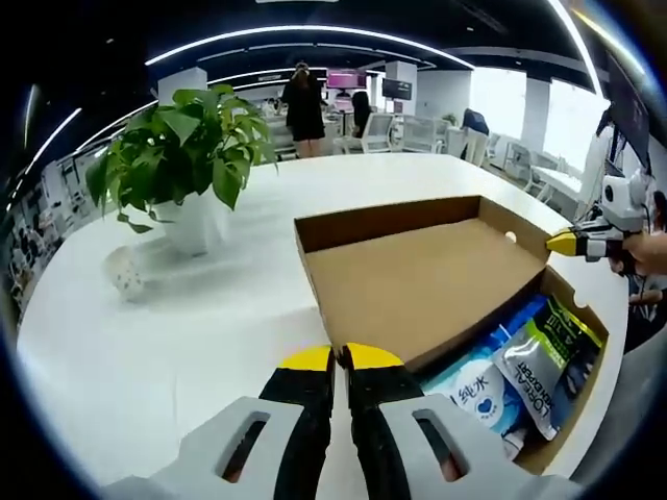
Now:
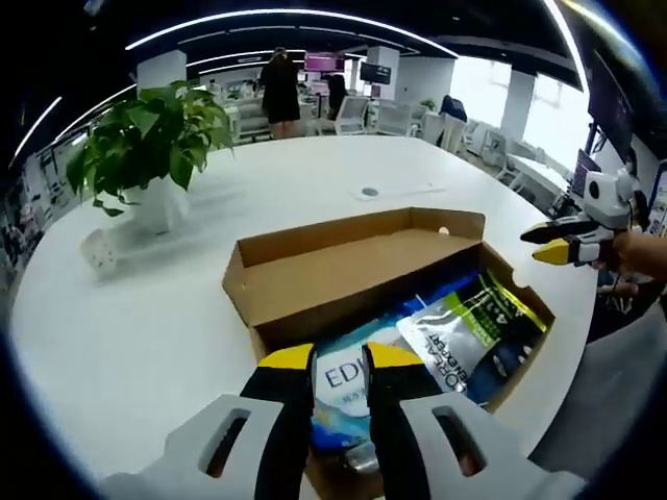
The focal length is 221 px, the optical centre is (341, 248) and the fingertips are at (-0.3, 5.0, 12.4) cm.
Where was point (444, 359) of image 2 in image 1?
[531, 385]
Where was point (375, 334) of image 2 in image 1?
[465, 369]
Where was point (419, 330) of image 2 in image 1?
[509, 361]
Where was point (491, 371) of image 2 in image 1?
[565, 390]
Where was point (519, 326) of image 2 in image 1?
[581, 345]
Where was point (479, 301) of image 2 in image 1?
[551, 325]
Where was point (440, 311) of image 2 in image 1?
[523, 340]
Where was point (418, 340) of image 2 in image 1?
[510, 370]
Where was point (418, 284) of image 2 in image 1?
[498, 314]
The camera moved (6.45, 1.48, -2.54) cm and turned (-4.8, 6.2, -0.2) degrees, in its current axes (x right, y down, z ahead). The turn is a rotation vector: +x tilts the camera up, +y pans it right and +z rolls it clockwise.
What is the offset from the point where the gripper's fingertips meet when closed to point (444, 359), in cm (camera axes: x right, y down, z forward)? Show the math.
Same point in image 1: (531, 385)
Lens distortion: too large to triangulate
Depth ≈ 16.0 cm
Right of the camera ≈ 9.0 cm
Down from the camera ≈ 9.8 cm
Offset = (right, down, depth) - fingertips = (9.0, 9.8, 16.0) - (-0.3, 5.0, 12.4) = (9.3, 4.8, 3.6) cm
Is that point where the fingertips would close? no
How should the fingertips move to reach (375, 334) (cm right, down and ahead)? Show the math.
Same point in image 1: (465, 369)
Lens distortion: too large to triangulate
Depth ≈ 20.8 cm
Right of the camera ≈ 3.5 cm
Down from the camera ≈ 8.7 cm
Offset = (right, down, depth) - fingertips = (3.5, 8.7, 20.8) - (-0.3, 5.0, 12.4) = (3.8, 3.7, 8.4) cm
Is that point where the fingertips would close? no
